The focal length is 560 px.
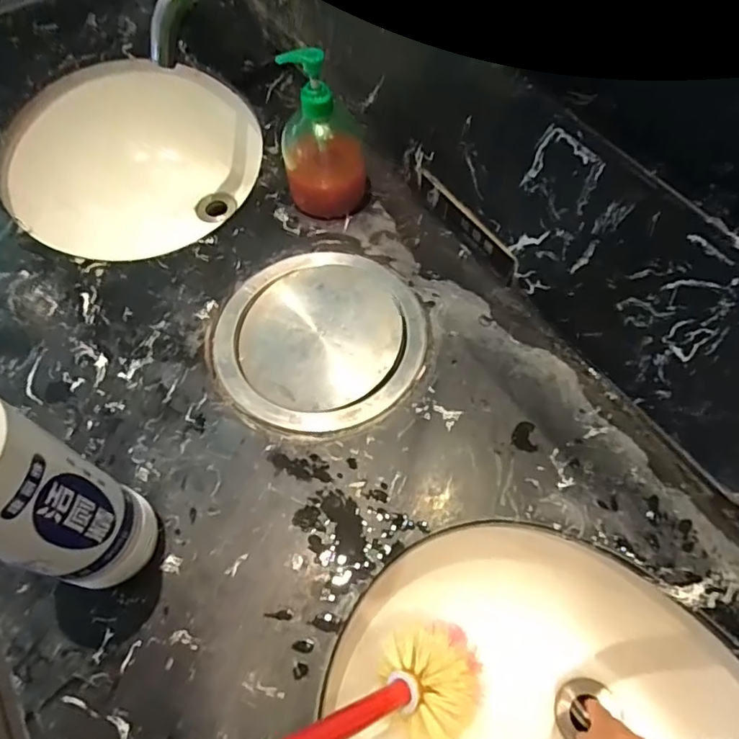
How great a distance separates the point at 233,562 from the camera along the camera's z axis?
0.448 metres

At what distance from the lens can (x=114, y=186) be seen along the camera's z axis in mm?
762

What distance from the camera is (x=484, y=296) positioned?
55.6cm

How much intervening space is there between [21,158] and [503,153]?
24.32 inches

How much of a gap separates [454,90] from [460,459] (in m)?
0.319

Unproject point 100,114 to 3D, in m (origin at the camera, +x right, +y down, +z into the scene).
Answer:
(-0.370, -0.350, 0.766)

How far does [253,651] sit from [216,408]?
0.208m

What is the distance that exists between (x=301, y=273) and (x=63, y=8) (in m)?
0.631

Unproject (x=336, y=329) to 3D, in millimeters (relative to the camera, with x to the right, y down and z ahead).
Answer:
(-32, -39, 546)

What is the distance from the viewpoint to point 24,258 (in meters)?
0.606

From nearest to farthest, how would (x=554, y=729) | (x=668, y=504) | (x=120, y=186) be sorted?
(x=668, y=504)
(x=554, y=729)
(x=120, y=186)

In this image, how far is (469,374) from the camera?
518 mm

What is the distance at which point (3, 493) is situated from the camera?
0.276 meters

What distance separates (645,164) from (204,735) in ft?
1.617

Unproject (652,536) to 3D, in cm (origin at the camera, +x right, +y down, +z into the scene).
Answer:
(22.5, 13.3, 44.3)

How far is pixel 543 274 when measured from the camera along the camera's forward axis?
0.508 m

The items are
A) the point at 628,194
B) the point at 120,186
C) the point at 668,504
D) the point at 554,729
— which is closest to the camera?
the point at 628,194

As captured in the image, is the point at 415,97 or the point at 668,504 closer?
the point at 668,504

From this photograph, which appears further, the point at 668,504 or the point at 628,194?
the point at 668,504

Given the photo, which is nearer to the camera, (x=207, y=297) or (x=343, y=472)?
(x=343, y=472)

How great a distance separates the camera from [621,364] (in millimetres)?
477

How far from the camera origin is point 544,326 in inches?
21.22

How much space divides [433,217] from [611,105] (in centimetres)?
23.9
